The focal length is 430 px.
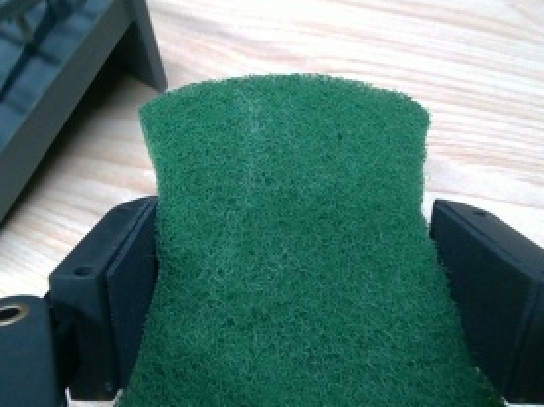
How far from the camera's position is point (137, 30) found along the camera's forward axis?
0.144 m

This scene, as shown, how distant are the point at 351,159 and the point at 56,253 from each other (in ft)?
0.325

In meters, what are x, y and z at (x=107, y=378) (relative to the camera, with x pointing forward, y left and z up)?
(0.068, 0.027, -0.028)

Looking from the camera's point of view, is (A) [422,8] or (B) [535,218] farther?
(A) [422,8]

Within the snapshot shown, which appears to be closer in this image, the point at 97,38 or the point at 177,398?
the point at 177,398

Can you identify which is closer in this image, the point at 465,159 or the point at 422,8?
the point at 465,159

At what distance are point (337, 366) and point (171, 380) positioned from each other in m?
0.028

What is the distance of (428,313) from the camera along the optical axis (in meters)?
0.076

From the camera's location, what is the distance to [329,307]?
7.3 centimetres

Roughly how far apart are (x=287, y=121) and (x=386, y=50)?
0.112 m

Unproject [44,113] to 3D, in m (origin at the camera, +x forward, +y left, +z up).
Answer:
(0.129, 0.069, 0.027)

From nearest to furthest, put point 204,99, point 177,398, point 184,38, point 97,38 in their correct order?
point 177,398
point 204,99
point 97,38
point 184,38

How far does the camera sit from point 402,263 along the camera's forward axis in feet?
0.260

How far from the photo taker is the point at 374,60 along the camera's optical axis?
0.577 feet

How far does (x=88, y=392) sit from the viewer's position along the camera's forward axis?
0.224 feet

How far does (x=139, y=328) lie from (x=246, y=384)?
2.3 cm

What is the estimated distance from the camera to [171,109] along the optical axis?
90 mm

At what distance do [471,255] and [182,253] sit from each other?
0.054 meters

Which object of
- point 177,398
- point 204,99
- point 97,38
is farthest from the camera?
point 97,38

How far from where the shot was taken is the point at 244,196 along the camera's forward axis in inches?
3.21

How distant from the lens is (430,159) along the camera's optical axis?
14.9 cm

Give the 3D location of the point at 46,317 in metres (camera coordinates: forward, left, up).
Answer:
(0.061, 0.033, -0.017)

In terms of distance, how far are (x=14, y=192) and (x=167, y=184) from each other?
0.075 m
